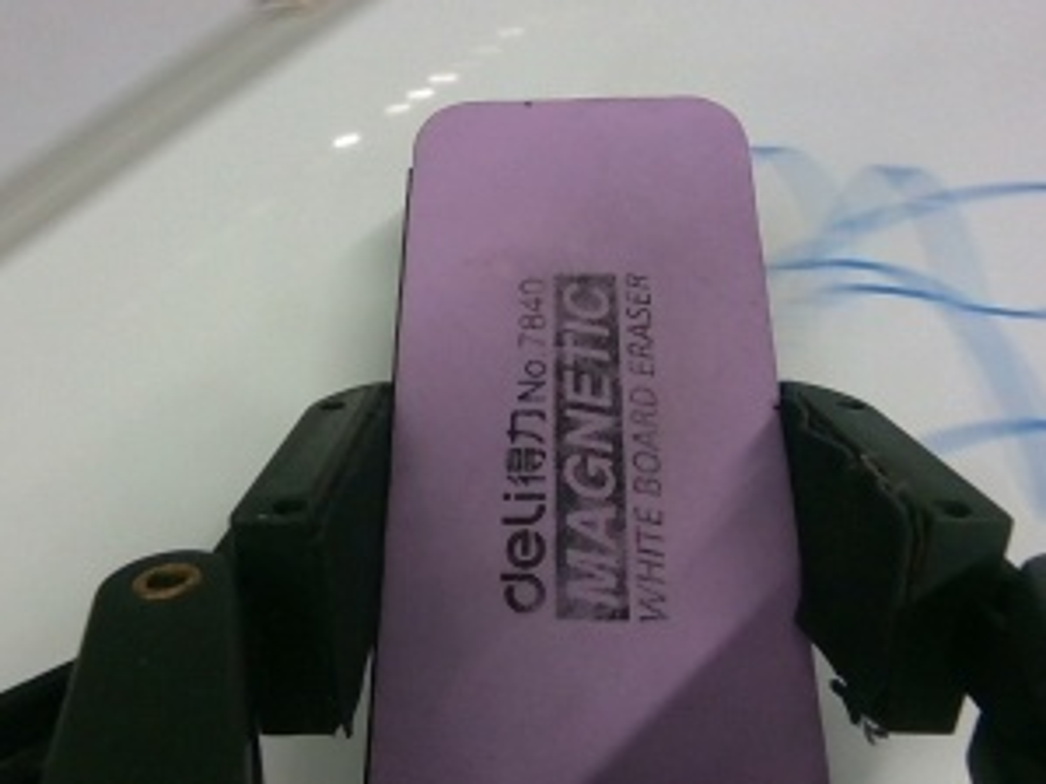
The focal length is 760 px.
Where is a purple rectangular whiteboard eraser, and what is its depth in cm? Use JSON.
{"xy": [596, 705], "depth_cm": 7.8}
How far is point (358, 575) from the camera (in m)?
0.078
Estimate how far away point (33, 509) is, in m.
0.133
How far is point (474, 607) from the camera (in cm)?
8.1
